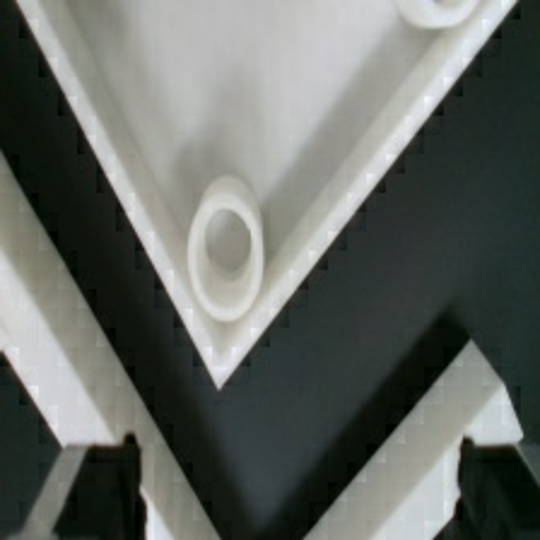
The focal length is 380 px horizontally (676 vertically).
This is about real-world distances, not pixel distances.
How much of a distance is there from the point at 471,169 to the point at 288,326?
0.102 metres

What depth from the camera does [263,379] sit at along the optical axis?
0.664ft

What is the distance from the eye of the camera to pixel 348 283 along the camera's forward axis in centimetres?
19.6

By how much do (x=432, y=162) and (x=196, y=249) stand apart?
117mm

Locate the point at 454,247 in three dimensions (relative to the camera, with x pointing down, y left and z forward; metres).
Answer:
(-0.005, -0.093, 0.197)

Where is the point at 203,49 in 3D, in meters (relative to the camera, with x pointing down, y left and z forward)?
(-0.055, 0.032, 0.173)

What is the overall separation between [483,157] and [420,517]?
0.347 feet

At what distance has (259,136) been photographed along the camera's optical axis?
7.10 inches

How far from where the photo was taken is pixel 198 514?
0.202 metres

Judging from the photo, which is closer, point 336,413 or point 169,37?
point 169,37

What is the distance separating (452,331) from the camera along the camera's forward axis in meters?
0.204

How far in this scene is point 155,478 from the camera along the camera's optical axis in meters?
0.182

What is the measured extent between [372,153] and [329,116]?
0.027 metres

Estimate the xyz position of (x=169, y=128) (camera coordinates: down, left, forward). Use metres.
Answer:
(-0.036, 0.048, 0.178)

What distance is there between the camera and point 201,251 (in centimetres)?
16.9

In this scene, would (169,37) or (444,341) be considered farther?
(444,341)

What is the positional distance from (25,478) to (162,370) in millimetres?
85

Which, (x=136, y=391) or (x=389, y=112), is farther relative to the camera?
(x=136, y=391)

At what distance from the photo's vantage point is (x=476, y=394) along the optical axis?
0.617 feet

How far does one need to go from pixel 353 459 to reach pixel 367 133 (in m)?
0.102

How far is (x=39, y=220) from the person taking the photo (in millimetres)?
184
